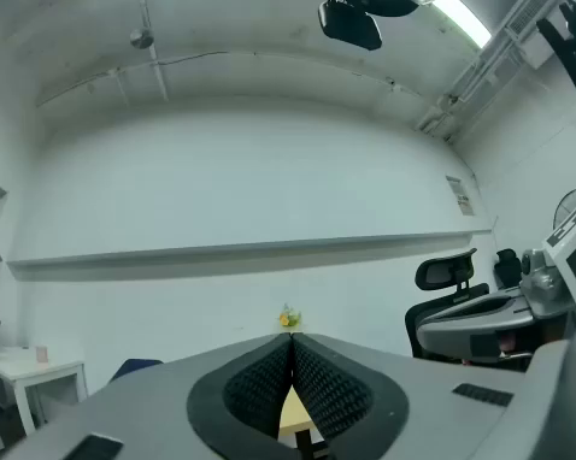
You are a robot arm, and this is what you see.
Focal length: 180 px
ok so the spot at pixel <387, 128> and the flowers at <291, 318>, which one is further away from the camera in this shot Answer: the spot at pixel <387, 128>
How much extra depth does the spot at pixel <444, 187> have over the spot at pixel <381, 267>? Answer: roughly 0.53 m
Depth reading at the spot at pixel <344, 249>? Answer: roughly 1.58 m
